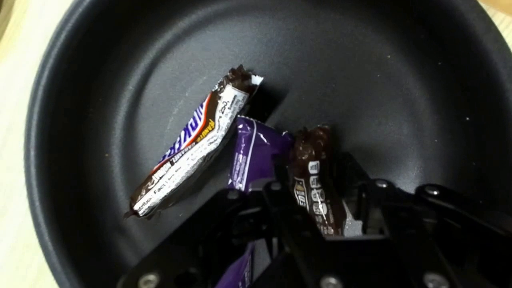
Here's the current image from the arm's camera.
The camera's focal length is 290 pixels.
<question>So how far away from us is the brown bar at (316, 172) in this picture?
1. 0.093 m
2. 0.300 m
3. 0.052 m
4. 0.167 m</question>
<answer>4.</answer>
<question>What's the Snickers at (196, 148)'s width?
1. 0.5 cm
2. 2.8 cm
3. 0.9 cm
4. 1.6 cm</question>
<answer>2.</answer>
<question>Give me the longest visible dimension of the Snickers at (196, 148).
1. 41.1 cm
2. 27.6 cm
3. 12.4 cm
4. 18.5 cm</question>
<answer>3.</answer>
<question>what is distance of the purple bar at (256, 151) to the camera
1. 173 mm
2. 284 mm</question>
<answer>1.</answer>
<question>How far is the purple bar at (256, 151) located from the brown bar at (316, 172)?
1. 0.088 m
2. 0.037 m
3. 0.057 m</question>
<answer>2.</answer>
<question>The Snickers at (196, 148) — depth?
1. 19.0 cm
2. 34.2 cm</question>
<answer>1.</answer>
